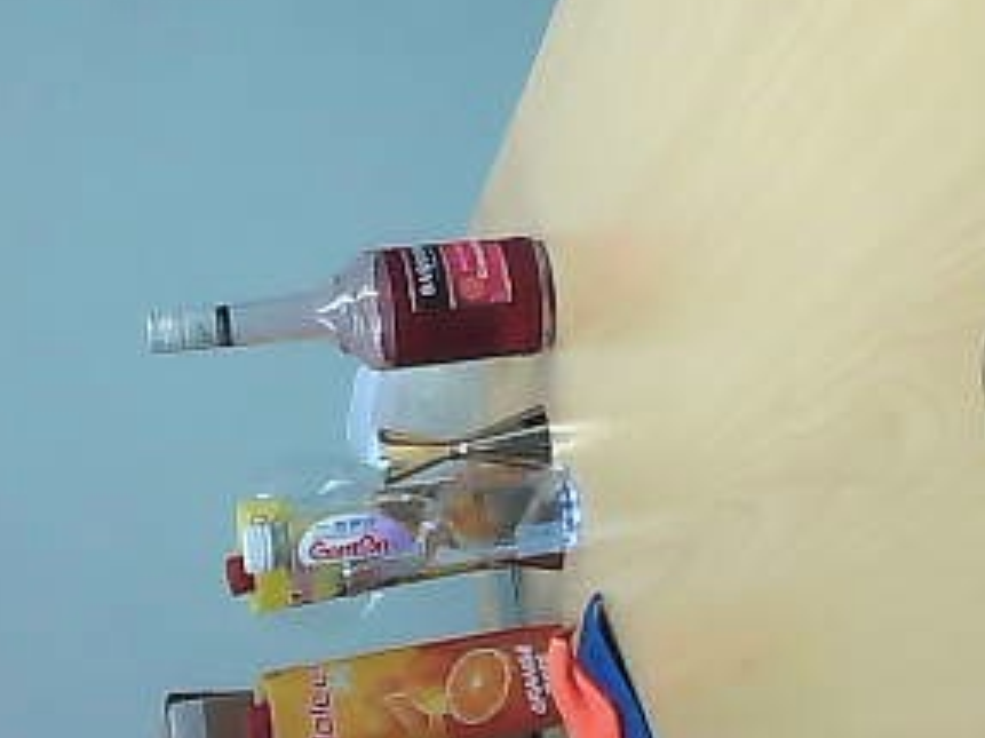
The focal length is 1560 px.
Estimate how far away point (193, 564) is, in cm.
224.5
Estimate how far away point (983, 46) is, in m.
0.523
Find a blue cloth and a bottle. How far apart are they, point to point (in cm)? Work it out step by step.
Blue cloth: at (595, 643), depth ≈ 108.6 cm
Bottle: at (458, 300), depth ≈ 113.0 cm
Offset across the image ≈ 25.9 cm
Depth offset = 113.0 - 108.6 = 4.4 cm
Distance = √(offset across the image² + depth offset²) = √(25.9² + 4.4²) = 26.3 cm
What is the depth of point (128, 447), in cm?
228.2
